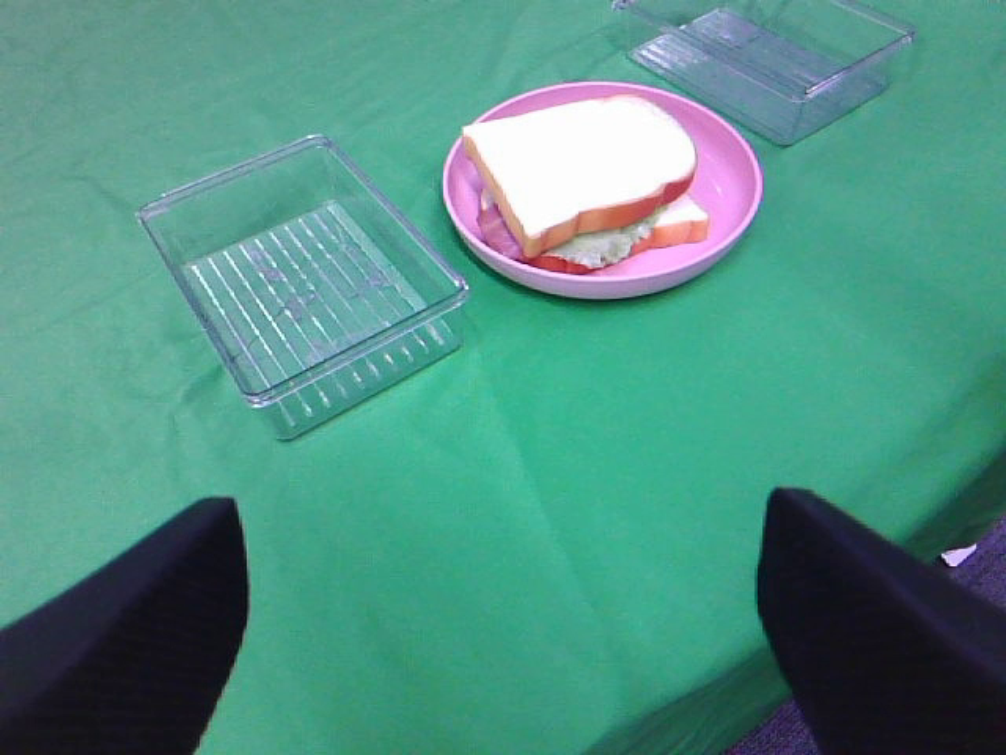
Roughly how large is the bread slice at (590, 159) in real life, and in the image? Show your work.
Real size ≈ 13.4 cm
Endpoints: (492, 194), (682, 127)
Size in pixels = sqrt((682 - 492)^2 + (194 - 127)^2) = 201 px
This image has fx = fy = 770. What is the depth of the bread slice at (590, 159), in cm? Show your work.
Distance = focal length * real size / size in pixels = 770 * 13.4 / 201 = 51.3 cm
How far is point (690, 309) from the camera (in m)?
0.479
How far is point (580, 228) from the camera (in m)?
0.472
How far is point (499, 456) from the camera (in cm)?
41.6
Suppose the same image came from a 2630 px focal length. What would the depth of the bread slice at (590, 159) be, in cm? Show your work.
Distance = focal length * real size / size in pixels = 2630 * 13.4 / 201 = 175.3 cm
